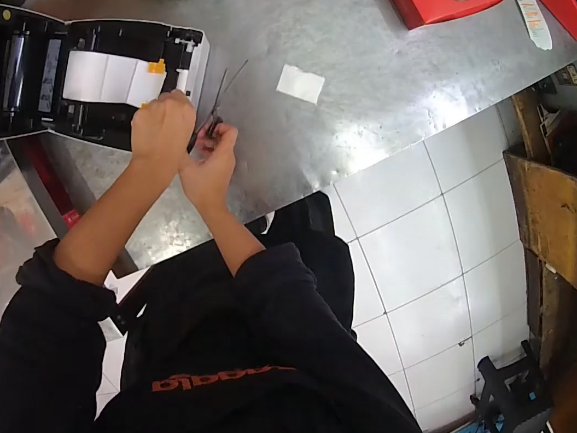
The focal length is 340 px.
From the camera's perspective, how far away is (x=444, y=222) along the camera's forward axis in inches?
50.65

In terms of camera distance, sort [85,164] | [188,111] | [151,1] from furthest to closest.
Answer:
[85,164] → [151,1] → [188,111]

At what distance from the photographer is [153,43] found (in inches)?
14.32

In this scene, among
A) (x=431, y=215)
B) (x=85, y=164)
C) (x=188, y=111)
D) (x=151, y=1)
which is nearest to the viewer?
(x=188, y=111)

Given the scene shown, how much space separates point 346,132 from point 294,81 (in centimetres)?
10.3

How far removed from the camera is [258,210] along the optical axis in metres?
0.50

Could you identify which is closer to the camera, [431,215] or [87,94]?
[87,94]

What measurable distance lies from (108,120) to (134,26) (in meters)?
0.17

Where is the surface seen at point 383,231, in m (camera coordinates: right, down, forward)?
(0.381, 0.060, 1.294)

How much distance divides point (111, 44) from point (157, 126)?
158 mm

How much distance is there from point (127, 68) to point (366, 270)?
1197mm

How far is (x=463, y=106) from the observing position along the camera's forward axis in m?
0.46

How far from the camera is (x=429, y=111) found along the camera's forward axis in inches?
18.03

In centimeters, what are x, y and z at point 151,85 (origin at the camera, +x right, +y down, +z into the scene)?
(-16.4, -16.5, 37.1)

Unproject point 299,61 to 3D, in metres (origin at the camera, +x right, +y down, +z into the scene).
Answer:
(0.026, -0.219, 0.447)

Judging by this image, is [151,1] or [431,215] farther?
[431,215]

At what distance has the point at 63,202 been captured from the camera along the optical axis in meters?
0.48

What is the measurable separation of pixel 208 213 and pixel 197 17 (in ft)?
0.96

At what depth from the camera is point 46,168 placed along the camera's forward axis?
0.46 meters

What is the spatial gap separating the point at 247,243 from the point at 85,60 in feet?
0.99

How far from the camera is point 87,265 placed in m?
0.24

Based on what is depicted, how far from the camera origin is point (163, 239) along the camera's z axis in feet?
1.71

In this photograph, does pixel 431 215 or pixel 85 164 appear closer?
pixel 85 164
